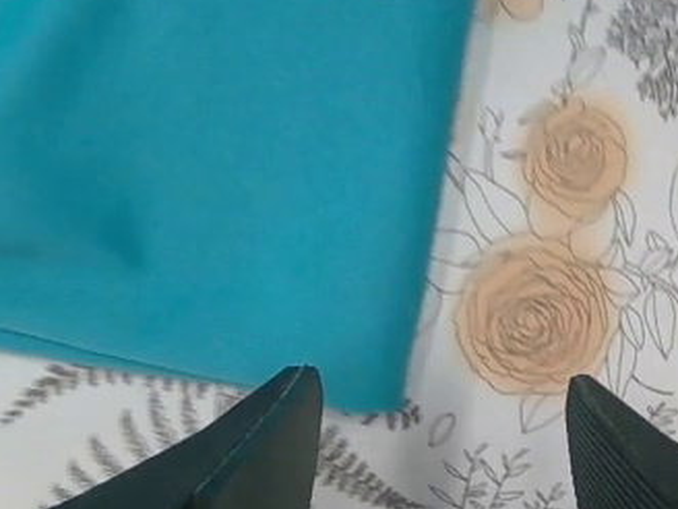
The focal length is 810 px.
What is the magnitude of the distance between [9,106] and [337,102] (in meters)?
0.074

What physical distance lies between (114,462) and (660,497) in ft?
0.493

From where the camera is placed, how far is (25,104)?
0.194 metres

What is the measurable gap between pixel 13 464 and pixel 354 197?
0.104 metres

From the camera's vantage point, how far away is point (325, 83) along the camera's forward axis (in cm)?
19.2

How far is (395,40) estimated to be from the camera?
0.192 meters

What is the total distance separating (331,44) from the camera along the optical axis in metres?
0.192

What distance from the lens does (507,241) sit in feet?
0.650

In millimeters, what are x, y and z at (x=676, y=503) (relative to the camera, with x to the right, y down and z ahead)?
(35, 26, 80)

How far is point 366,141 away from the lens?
19.2 cm

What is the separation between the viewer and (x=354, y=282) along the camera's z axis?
0.194 metres

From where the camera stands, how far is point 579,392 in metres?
0.128

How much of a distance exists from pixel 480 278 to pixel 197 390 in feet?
0.243

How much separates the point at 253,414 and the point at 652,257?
0.122 metres

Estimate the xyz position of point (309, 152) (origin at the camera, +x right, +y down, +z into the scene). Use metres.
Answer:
(-0.006, -0.024, 0.193)

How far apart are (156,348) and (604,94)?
0.125m

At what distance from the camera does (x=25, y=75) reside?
19.4 cm

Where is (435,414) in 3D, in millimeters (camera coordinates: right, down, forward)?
(24, 40, 199)
